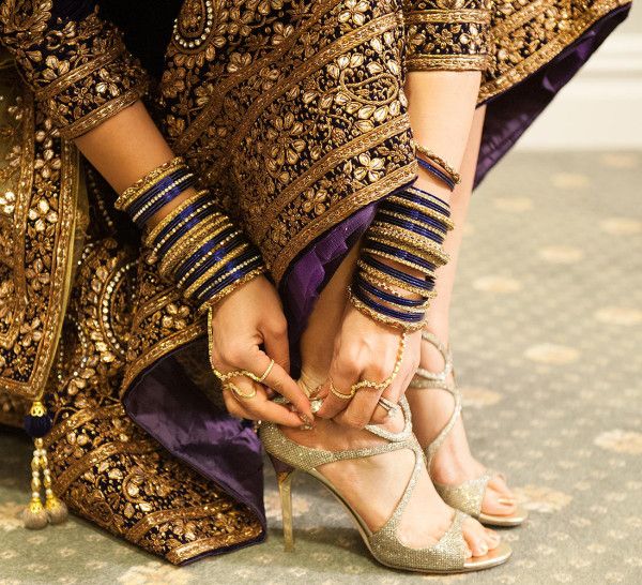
Prompt: Size comparison between the blue bangle seen at 400,254 and the glitter high heel sandal seen at 387,534, please. Which is bigger?
Response: glitter high heel sandal

Prompt: Estimate depth: the glitter high heel sandal seen at 387,534. Measure in feet. Round it.
Response: 4

